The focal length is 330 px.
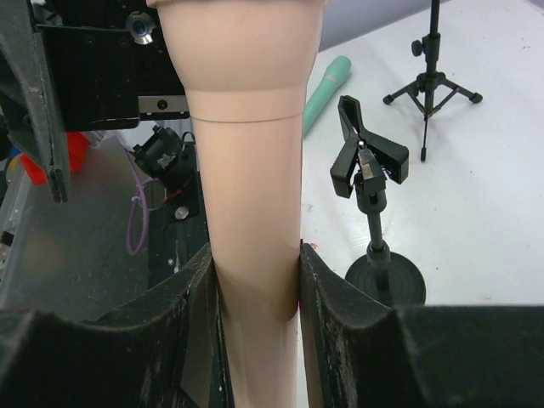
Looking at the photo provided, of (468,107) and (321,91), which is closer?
(468,107)

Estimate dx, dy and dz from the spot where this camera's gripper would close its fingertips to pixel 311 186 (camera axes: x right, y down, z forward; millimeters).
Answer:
(73, -54, 452)

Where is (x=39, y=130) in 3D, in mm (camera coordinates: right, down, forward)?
(-80, -26, 113)

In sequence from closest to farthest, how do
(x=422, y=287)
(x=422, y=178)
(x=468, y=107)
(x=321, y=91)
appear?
(x=422, y=287) → (x=422, y=178) → (x=468, y=107) → (x=321, y=91)

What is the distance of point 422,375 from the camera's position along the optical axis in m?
0.034

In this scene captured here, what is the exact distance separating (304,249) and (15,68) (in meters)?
0.123

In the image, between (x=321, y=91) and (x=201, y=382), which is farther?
(x=321, y=91)

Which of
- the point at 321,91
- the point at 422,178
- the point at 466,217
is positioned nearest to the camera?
the point at 466,217

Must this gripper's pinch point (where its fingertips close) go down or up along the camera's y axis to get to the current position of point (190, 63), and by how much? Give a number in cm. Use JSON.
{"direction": "up", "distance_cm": 5.5}

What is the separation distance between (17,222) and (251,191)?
968 mm

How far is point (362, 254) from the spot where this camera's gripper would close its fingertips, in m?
0.388

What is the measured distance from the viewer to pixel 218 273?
0.119 m

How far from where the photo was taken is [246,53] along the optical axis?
0.079 metres

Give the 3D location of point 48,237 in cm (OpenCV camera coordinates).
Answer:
(-51.9, 7.3, 75.8)

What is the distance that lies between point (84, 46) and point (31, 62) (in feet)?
0.140

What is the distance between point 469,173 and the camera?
1.701ft

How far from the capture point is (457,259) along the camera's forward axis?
460 mm

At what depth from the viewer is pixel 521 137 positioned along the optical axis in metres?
0.522

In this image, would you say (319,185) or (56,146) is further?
(319,185)

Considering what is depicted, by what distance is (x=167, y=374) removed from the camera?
0.067m

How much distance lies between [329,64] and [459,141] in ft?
1.147

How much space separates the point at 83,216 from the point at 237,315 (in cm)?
75.8

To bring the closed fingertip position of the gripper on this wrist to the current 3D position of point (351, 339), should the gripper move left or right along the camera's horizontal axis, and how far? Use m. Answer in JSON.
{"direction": "right", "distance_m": 0.017}

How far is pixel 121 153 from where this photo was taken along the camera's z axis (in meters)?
0.829

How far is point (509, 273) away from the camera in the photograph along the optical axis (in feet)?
1.415

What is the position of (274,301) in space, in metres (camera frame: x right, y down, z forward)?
(0.000, 0.034, 0.121)

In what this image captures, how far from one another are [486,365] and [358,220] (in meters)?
0.521
